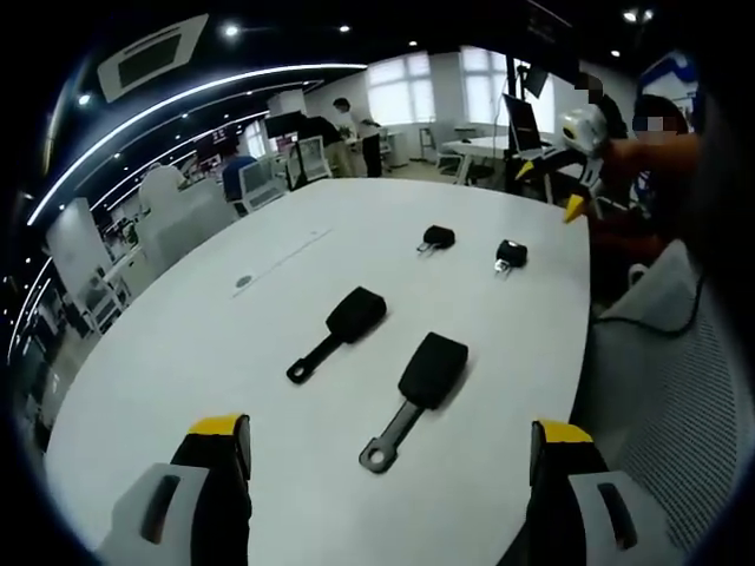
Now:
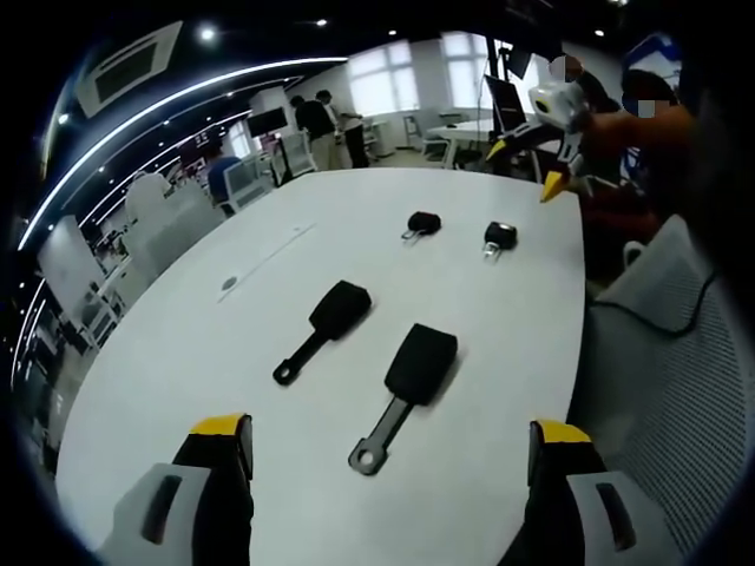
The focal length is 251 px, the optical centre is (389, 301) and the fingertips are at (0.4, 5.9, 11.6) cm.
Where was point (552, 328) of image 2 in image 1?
[557, 342]
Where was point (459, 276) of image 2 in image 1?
[471, 290]
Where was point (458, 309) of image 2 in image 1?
[469, 320]
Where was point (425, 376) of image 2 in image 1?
[436, 382]
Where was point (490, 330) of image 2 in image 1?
[498, 342]
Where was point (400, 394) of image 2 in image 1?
[412, 398]
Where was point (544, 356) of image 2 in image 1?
[548, 367]
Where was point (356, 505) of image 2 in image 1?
[363, 503]
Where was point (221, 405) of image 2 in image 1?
[228, 400]
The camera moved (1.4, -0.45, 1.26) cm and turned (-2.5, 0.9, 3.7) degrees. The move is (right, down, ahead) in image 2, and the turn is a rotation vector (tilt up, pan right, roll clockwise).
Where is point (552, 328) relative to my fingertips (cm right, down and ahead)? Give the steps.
Same point in image 1: (557, 342)
Lens distortion: too large to triangulate
Estimated depth ≈ 24.6 cm
Right of the camera ≈ 18.9 cm
Down from the camera ≈ 3.1 cm
Offset = (right, down, depth) - fingertips = (18.9, 3.1, 24.6) - (0.4, 5.9, 11.6) = (18.5, -2.8, 13.0) cm
Would closing now pinch that exact spot? no
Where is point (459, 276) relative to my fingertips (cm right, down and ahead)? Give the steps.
Same point in image 1: (471, 290)
Lens distortion: small
Without the rotation = (471, 290) rotated by (2.5, -0.9, -3.7) degrees = (466, 274)
Disparity in x = 466 - 459 = 7 px, too small to triangulate
Estimated depth ≈ 33.1 cm
Right of the camera ≈ 9.5 cm
Down from the camera ≈ -3.5 cm
Offset = (right, down, depth) - fingertips = (9.5, -3.5, 33.1) - (0.4, 5.9, 11.6) = (9.1, -9.4, 21.5) cm
Would closing now pinch that exact spot? no
